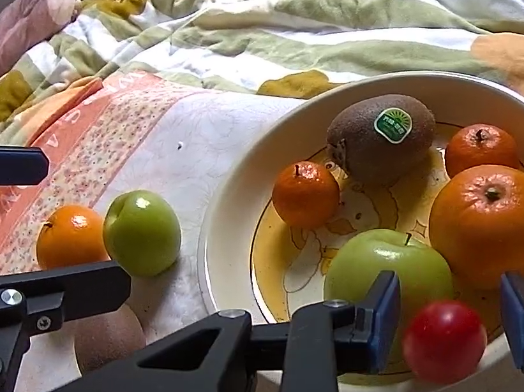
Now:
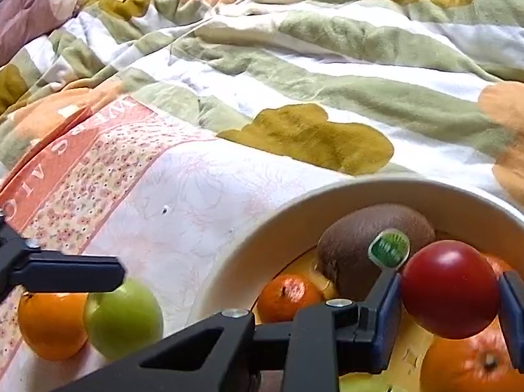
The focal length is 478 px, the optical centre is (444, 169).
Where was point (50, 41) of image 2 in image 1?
[51, 45]
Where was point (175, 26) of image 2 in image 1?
[173, 19]
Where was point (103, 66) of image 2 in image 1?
[105, 63]
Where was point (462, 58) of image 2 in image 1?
[452, 17]
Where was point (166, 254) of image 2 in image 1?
[182, 181]
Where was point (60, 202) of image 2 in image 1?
[76, 161]
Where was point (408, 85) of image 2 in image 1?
[403, 43]
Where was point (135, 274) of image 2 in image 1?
hidden
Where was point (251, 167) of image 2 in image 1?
[260, 102]
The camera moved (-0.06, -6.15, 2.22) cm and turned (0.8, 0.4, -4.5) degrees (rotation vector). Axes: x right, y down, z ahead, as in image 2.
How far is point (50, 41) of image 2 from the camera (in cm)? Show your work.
Match in image 1: (51, 45)
Lens distortion: too large to triangulate
Depth by eye: about 82.6 cm
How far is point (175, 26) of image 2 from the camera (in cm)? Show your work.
Match in image 1: (173, 19)
Lens distortion: too large to triangulate
Depth by eye: about 95.0 cm
